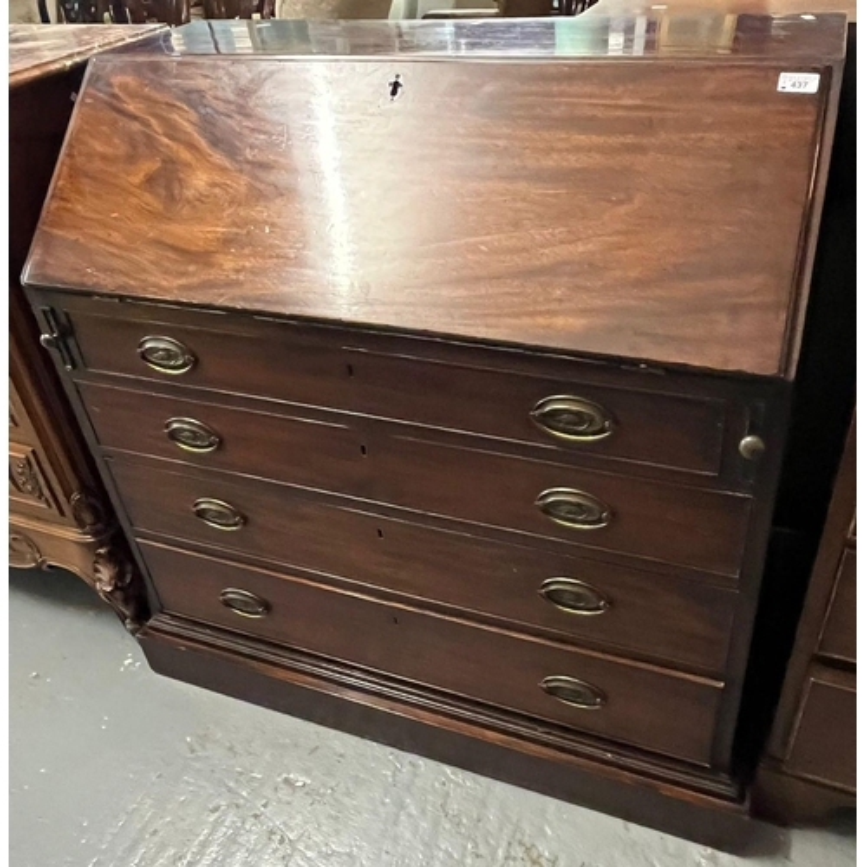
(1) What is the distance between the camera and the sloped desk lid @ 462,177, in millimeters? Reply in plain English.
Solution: Relative to the camera, the sloped desk lid @ 462,177 sits at a depth of 1615 mm.
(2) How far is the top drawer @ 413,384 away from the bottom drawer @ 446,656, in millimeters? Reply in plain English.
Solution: distance from the top drawer @ 413,384 to the bottom drawer @ 446,656 is roughly 484 mm
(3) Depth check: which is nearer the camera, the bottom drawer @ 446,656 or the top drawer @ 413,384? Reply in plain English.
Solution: Between the bottom drawer @ 446,656 and the top drawer @ 413,384, the lens is nearest to the top drawer.
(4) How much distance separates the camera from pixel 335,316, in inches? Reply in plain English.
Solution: The distance from the camera to pixel 335,316 is 62.8 in.
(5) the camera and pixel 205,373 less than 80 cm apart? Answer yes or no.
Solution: No
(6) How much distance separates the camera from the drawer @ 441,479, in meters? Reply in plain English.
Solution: In this image, the depth of the drawer @ 441,479 is roughly 1.693 m.
